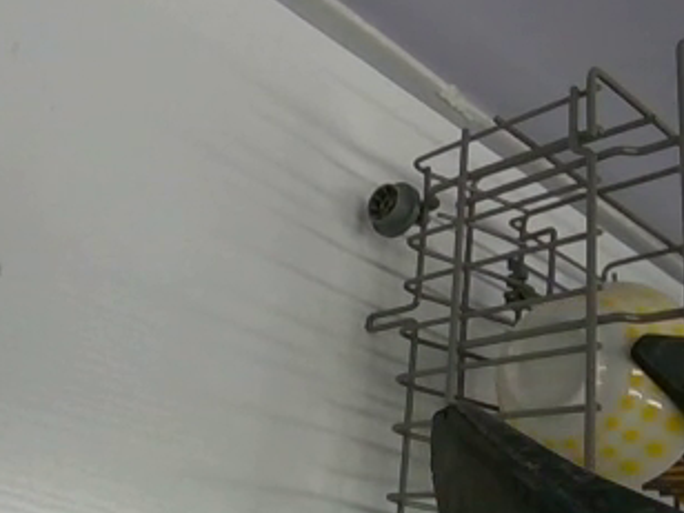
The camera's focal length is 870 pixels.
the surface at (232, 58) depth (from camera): 53 centimeters
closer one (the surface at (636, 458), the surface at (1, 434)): The surface at (1, 434)
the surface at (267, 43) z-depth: 55 centimeters
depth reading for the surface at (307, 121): 56 centimeters
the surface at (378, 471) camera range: 53 centimeters
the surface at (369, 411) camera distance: 53 centimeters
